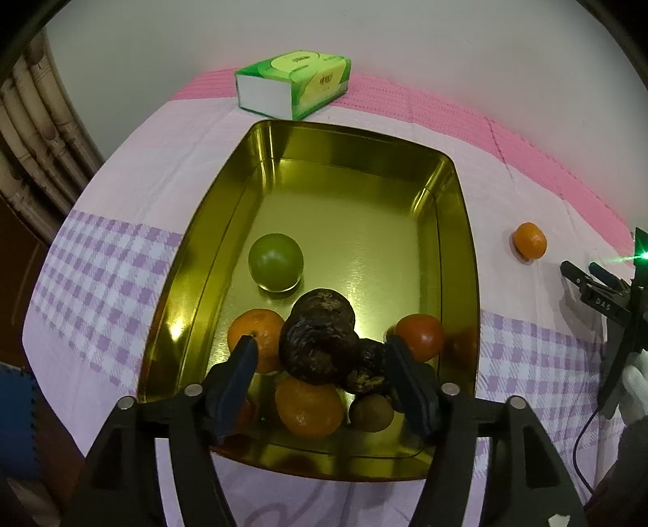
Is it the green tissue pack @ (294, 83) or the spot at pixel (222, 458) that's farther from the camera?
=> The green tissue pack @ (294, 83).
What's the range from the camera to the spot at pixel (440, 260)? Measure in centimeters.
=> 18.9 centimeters.
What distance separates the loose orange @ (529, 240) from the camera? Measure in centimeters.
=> 18.2 centimeters.
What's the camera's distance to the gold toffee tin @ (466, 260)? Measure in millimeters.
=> 144 millimeters.
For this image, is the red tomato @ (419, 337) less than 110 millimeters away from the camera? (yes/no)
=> No.
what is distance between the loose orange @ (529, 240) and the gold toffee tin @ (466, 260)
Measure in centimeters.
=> 11.9 centimeters.
